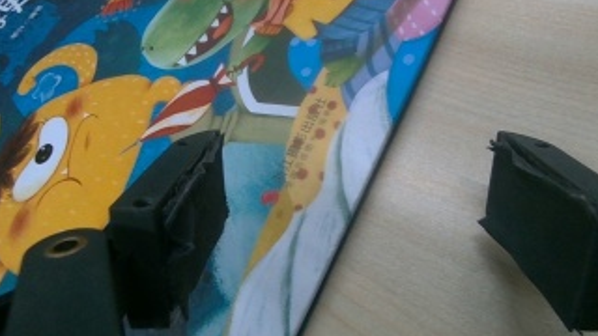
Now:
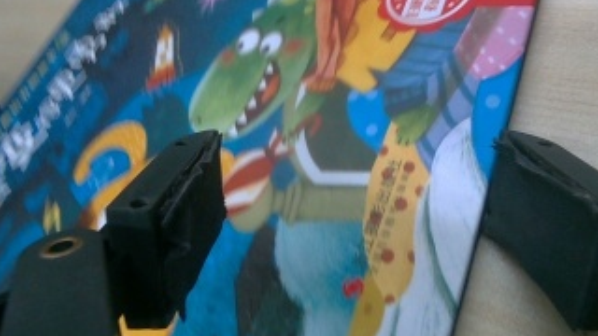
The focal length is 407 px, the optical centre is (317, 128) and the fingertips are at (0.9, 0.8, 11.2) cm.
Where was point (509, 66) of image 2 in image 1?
[427, 32]
